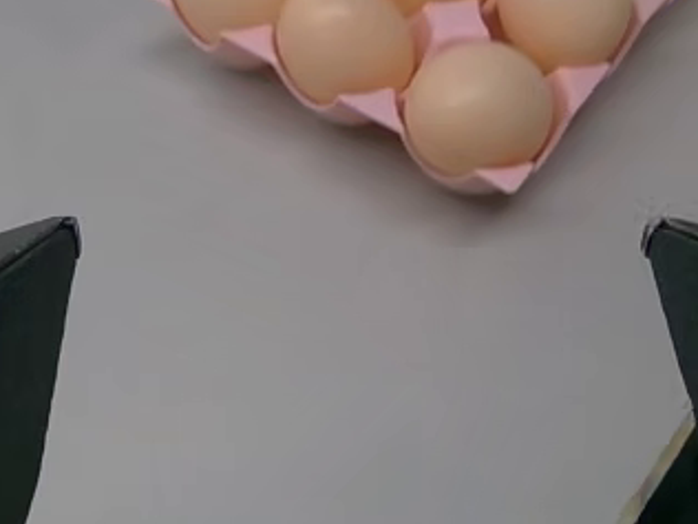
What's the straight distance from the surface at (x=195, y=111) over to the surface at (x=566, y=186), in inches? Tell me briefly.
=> Just about 4.6 inches.
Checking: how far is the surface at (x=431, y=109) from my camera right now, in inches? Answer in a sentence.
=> I'd say 9.3 inches.
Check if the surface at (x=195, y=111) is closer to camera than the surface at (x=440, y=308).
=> Nope.
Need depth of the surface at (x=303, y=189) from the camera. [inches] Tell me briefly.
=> Around 10.2 inches.
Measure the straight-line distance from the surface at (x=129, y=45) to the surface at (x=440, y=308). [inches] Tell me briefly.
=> Just about 5.6 inches.
